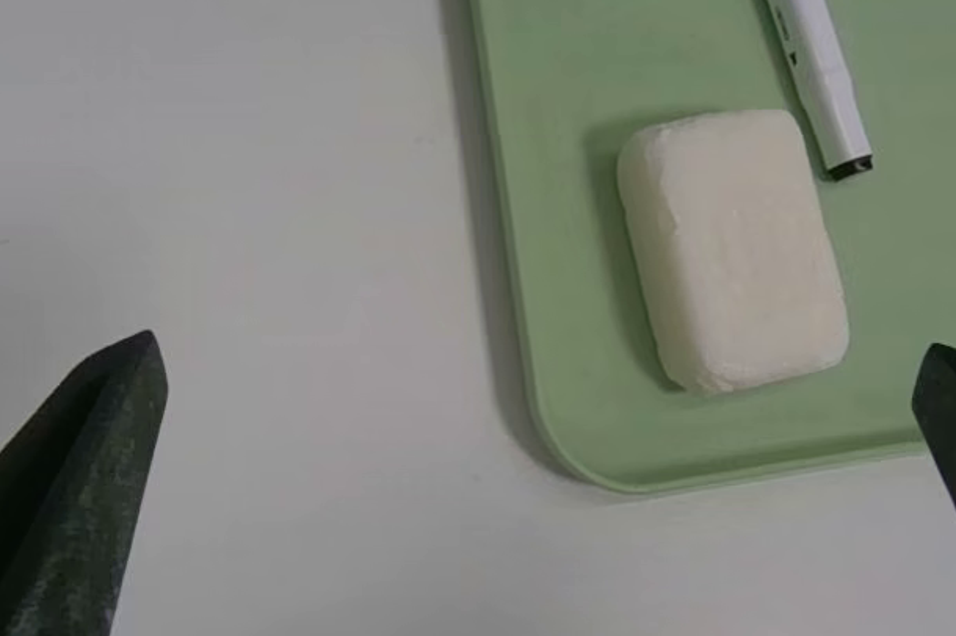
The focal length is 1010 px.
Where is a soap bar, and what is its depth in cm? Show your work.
Location: (735, 259)
Edge pixels: (700, 116), (765, 383)
Span in the image = √((765 − 700)² + (383 − 116)²) = 275 px
Real span ≈ 8.5 cm
Depth = focal length × real span ÷ span in the image = 1010 × 8.5 ÷ 275 = 31.2 cm
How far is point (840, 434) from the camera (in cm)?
34.7
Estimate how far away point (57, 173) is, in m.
0.281
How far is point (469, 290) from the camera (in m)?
0.314
